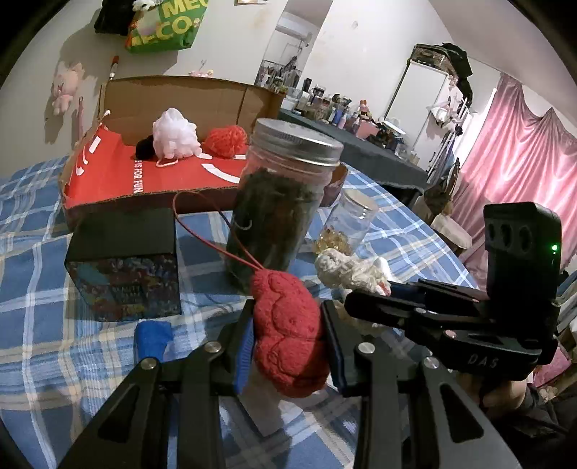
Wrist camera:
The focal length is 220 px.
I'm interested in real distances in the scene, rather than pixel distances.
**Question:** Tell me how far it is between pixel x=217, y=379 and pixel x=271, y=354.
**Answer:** 2.9cm

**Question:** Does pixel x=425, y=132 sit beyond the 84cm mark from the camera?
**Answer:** yes

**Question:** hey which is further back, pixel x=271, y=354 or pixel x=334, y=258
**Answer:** pixel x=334, y=258

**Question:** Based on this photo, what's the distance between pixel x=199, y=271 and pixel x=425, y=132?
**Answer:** 205.2cm

